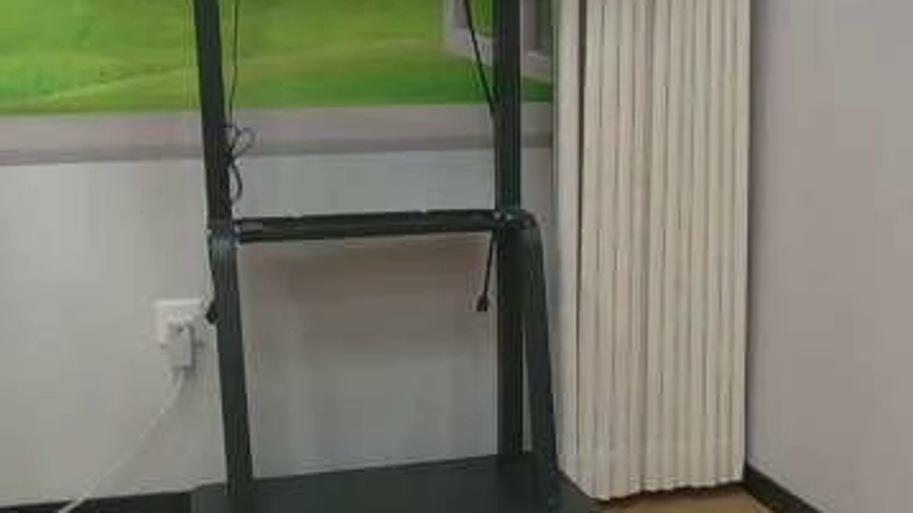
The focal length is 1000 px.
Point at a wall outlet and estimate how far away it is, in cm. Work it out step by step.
Pixel: (179, 315)
Edges: (179, 299), (179, 368)
Apparent span = 368 - 299 = 69 px
Real span: about 12.8 cm
Depth = focal length * real span / apparent span = 1000 * 12.8 / 69 = 185.5 cm
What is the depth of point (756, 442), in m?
2.001
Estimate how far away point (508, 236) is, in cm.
184.9
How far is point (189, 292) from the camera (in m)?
1.862
